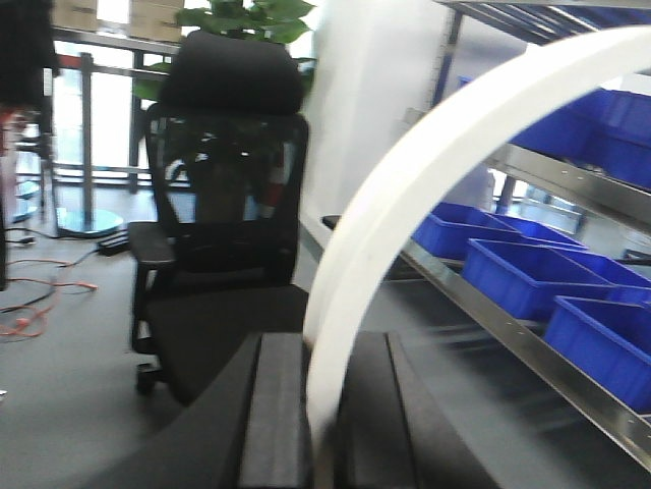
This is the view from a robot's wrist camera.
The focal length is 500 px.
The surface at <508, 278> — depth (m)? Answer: Looking through the camera, the surface at <508, 278> is about 1.77 m away.
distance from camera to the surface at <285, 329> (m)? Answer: Seen from the camera, the surface at <285, 329> lies at a depth of 1.37 m.
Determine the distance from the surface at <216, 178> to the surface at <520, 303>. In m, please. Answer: Measured in 3D, the distance from the surface at <216, 178> to the surface at <520, 303> is 1.10 m.
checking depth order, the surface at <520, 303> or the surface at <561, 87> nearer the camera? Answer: Between the surface at <561, 87> and the surface at <520, 303>, the nearer to the camera turns out to be the surface at <561, 87>.
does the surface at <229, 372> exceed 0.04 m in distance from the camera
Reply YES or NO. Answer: YES
